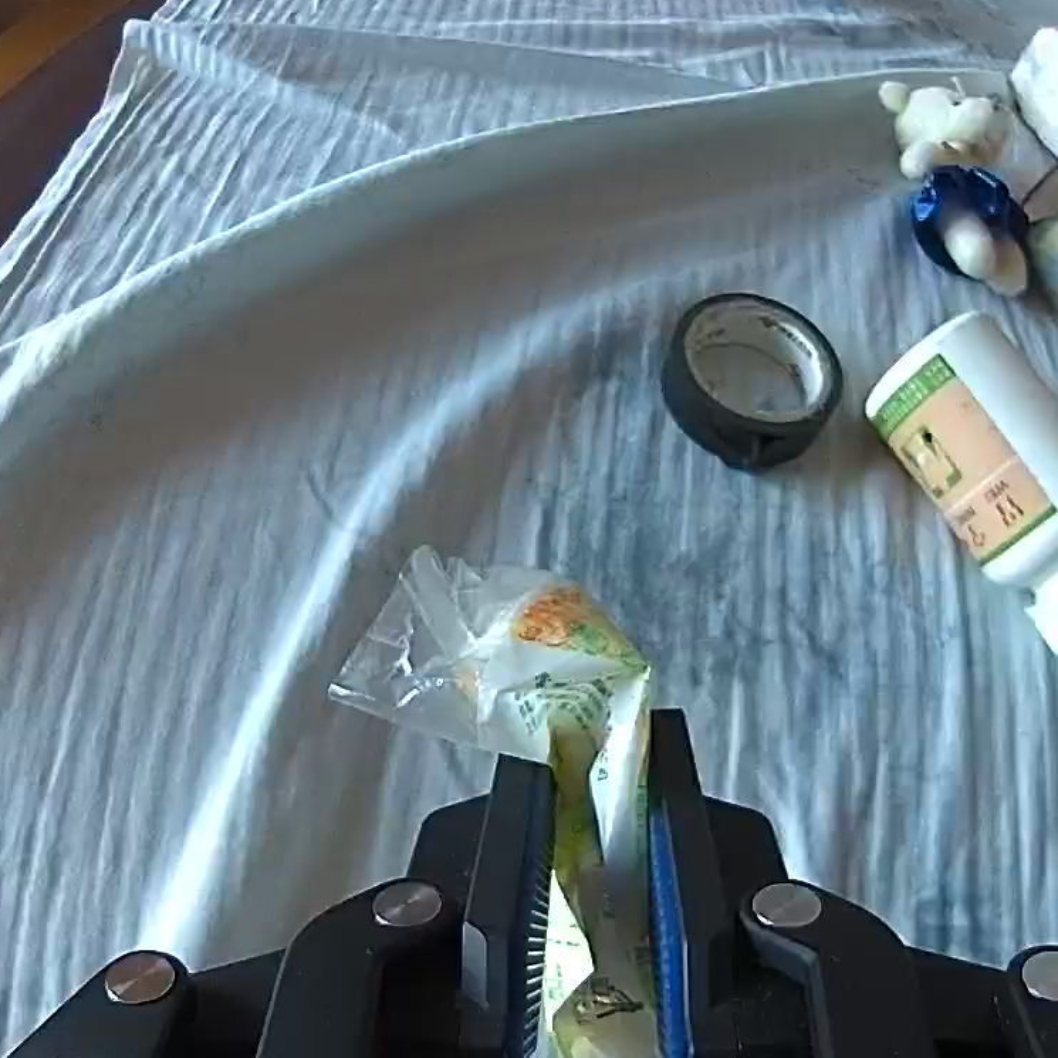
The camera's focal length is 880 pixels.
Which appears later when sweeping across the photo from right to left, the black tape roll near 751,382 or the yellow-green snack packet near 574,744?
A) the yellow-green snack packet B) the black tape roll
A
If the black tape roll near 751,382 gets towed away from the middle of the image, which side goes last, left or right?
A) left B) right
A
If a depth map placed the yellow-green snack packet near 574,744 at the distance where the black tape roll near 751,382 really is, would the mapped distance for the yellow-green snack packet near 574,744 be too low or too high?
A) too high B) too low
A
